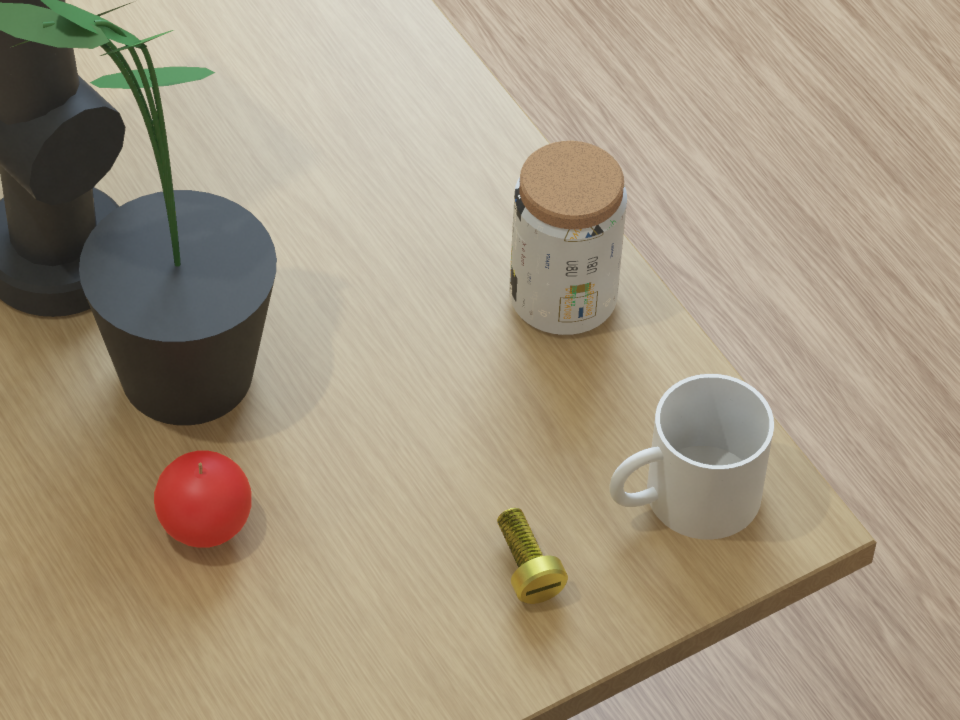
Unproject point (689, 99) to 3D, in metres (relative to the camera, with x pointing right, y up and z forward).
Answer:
(0.238, 0.296, 3.467)

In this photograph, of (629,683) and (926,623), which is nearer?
(629,683)

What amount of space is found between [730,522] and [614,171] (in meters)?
0.27

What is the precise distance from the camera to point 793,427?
10.453 feet

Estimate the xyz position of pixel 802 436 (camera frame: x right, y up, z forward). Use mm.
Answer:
(336, -80, 3179)

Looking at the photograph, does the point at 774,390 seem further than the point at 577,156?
Yes

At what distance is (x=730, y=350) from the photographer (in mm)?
3247

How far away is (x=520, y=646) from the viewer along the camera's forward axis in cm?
210.3

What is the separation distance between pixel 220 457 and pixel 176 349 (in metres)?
0.08

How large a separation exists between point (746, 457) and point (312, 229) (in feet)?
1.26

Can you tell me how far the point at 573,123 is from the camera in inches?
135.44

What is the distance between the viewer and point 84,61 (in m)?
2.43

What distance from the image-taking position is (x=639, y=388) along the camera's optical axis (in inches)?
88.32

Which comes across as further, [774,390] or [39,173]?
[774,390]

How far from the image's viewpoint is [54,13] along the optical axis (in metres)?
1.93

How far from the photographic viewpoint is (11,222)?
2238 millimetres

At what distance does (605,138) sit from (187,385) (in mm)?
1343
